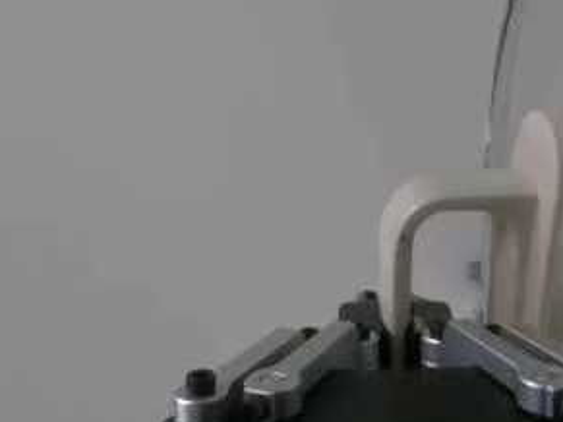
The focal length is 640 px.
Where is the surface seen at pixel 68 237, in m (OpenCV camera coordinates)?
(-0.229, 0.027, 0.729)

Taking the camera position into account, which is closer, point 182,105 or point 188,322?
point 182,105

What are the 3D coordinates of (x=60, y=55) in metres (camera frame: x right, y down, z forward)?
(-0.213, -0.153, 0.638)

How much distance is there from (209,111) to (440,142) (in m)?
0.23

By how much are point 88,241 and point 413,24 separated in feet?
1.38

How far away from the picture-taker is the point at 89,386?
818 mm

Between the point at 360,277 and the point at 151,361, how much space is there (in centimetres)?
27.6

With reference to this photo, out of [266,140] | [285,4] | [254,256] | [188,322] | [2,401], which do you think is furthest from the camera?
[2,401]

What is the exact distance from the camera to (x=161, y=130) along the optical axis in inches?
25.68

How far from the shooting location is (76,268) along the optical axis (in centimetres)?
74.5

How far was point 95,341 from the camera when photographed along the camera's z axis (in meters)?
0.79

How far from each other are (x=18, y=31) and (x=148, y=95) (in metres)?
0.14

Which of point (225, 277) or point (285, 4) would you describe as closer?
point (285, 4)

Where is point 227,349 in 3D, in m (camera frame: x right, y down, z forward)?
(-0.060, 0.157, 0.758)

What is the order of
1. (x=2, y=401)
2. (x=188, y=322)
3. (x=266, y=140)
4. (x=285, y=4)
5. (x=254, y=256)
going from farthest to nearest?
(x=2, y=401) → (x=188, y=322) → (x=254, y=256) → (x=266, y=140) → (x=285, y=4)

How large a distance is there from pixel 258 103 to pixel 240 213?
122 mm

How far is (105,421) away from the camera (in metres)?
0.84

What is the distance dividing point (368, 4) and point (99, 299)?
447 mm

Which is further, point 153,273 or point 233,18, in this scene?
point 153,273

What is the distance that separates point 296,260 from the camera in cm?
68.7

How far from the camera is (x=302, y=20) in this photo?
1.888ft

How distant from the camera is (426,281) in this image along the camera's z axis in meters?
0.67

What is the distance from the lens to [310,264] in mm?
686
